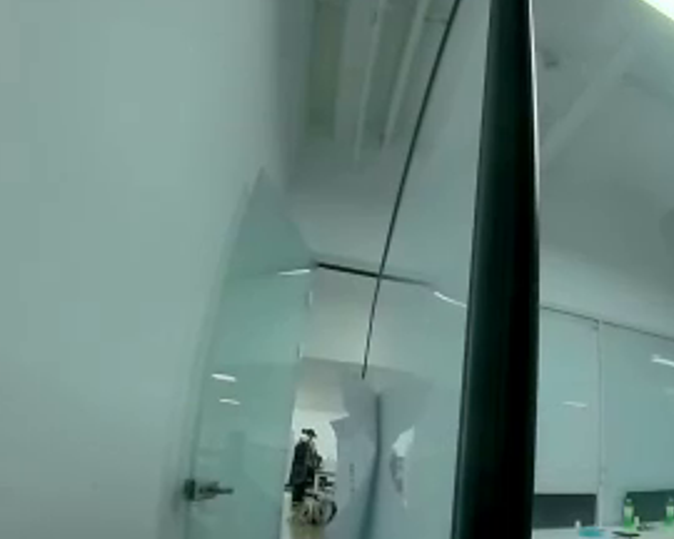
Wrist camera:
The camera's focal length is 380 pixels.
1. Not the pixel distance, the real one: how far is the point at (353, 150) from the point at (662, 517)?
[1] 3.38 m
[2] 1.57 m
[3] 0.73 m
[4] 0.34 m
1
2. Next: depth of the point at (652, 415) minus depth of the point at (662, 517).
[1] 0.39 m
[2] 0.10 m
[3] 0.25 m
[4] 0.16 m
1
3. How far is the point at (355, 195) away from the point at (560, 328)?
[1] 2.45 m
[2] 1.66 m
2
4. What is the distance between the camera and the point at (353, 150)?
[1] 1.31 m
[2] 2.78 m
[3] 5.90 m
[4] 0.62 m
2
5. Depth estimate for the point at (215, 148), please.
[1] 1.43 m
[2] 2.89 m
[3] 0.71 m
[4] 5.82 m
1
6. Which is at a greater distance from the camera, the point at (355, 195) or the point at (560, 328)?
[1] the point at (355, 195)
[2] the point at (560, 328)
1
